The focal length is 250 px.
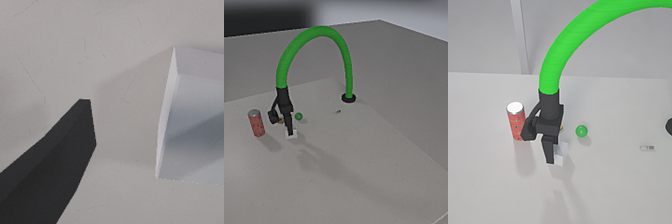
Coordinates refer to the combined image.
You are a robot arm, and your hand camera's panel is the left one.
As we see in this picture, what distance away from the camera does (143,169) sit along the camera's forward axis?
181 mm

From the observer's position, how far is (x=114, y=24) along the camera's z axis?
0.137 metres

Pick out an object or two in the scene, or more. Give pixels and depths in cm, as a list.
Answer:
- block [213, 116]: 9.4 cm

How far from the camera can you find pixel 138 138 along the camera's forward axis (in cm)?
16.9

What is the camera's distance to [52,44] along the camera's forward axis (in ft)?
0.495

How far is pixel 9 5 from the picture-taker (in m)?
0.146

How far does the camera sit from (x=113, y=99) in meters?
0.159
